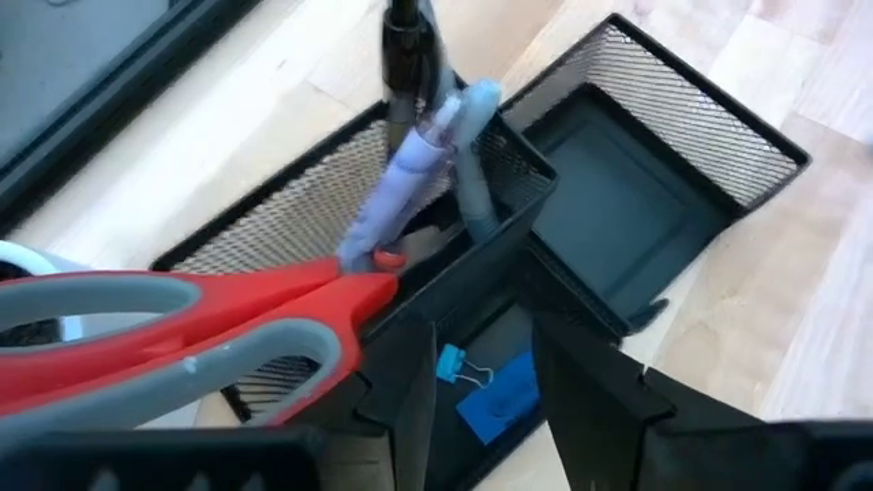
The horizontal and vertical correction to target the clip near 449,363 is 1 centimeter to the left and 6 centimeters down.
For the fingertips to be even with the clip near 449,363, the arm must advance 7 centimeters.
